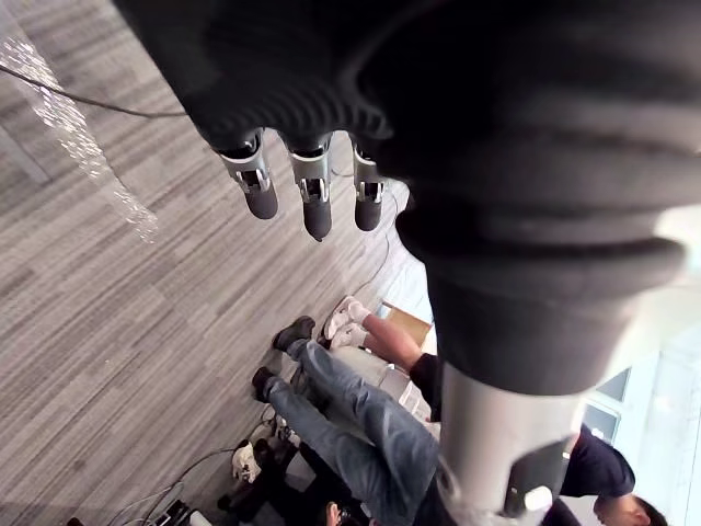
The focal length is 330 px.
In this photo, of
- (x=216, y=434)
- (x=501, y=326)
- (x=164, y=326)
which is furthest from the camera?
(x=216, y=434)

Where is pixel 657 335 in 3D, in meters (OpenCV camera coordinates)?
(0.107, 0.022, 0.119)

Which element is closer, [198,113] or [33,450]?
[198,113]

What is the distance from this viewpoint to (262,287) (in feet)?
3.823

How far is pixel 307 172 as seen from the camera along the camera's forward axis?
0.143 meters

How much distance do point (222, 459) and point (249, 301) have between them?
2.218 feet

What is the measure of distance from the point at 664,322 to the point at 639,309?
0.058 metres

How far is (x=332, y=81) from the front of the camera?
0.209ft

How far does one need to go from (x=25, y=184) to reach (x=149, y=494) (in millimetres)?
1046

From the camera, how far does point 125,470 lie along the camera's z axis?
1.003 metres

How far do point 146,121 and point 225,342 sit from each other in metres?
0.701

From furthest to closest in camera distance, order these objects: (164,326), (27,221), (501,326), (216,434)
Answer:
(216,434) > (164,326) > (27,221) > (501,326)

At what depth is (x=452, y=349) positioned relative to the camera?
0.270 feet

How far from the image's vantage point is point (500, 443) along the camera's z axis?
0.288 feet

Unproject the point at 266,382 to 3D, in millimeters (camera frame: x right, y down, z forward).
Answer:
(-356, 412, 1243)

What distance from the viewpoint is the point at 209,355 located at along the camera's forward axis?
1.087 m

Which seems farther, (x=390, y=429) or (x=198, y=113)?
(x=390, y=429)

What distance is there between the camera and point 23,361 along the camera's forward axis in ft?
2.239

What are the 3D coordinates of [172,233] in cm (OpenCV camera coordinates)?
(-47.4, -10.0, 82.8)

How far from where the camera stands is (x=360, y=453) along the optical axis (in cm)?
107.8

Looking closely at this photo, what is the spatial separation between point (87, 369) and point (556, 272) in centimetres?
103.7

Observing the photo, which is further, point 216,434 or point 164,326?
point 216,434

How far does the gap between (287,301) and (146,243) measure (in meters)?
0.617
